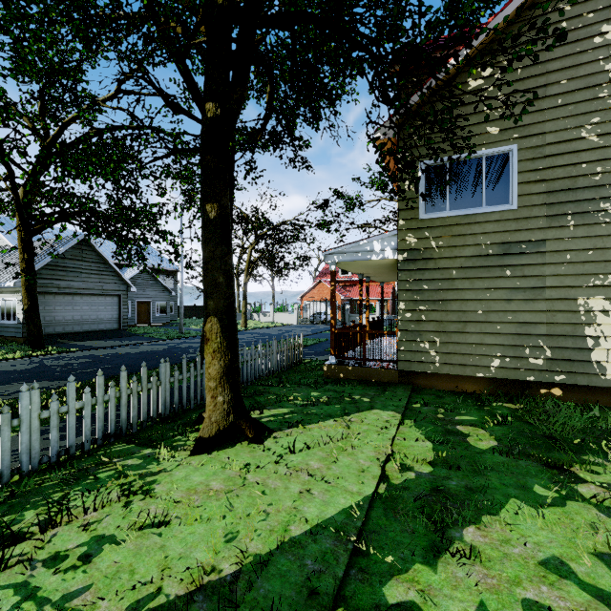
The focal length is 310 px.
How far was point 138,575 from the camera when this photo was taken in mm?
2240

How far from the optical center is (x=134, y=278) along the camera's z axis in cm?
2786

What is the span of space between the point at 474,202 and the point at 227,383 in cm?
663

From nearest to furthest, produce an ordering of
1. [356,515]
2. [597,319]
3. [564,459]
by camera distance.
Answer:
[356,515] → [564,459] → [597,319]

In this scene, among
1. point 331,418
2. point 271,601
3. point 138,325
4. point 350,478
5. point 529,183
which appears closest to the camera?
point 271,601

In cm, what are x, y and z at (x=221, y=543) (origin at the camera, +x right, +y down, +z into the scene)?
(-70, 197, 253)

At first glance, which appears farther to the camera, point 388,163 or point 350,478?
point 388,163

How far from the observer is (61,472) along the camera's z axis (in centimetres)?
366

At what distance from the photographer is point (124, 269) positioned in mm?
29156

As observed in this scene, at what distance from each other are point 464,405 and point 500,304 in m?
2.42

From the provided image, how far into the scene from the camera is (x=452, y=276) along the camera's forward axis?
7.14 m

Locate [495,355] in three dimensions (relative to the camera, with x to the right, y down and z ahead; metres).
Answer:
(4.24, 1.12, 6.81)

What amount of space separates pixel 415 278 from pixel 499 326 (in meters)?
2.08

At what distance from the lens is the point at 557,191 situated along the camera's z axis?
6.36 meters

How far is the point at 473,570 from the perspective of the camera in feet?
7.55

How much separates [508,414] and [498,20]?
8.16 m

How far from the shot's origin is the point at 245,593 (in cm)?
208

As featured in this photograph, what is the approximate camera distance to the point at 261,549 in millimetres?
2463

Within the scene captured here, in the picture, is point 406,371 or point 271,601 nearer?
point 271,601

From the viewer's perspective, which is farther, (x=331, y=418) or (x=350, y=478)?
(x=331, y=418)

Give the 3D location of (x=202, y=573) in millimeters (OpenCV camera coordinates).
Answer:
(-755, 1971, 2248)

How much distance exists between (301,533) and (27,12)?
13.0 metres

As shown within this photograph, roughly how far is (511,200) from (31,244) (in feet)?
61.7
